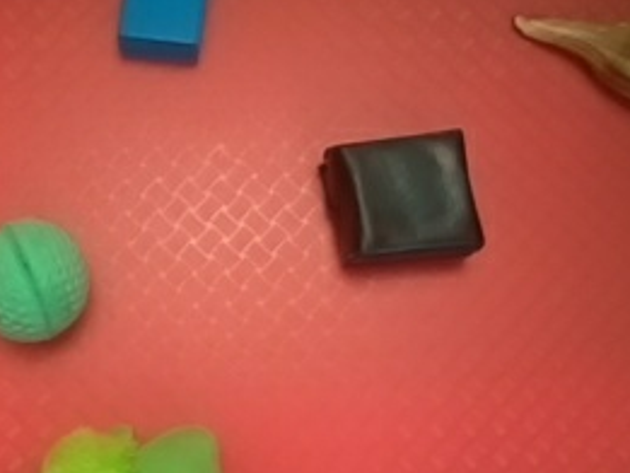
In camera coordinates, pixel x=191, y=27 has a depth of 0.294 m.
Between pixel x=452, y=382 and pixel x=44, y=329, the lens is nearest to pixel x=44, y=329.
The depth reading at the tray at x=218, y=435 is 0.276 m.
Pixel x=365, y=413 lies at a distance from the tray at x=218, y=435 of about 0.054 m.
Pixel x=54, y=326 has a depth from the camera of 0.254 m.
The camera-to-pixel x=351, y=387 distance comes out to 0.287 m.
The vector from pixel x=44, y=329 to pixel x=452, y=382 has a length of 0.146 m.
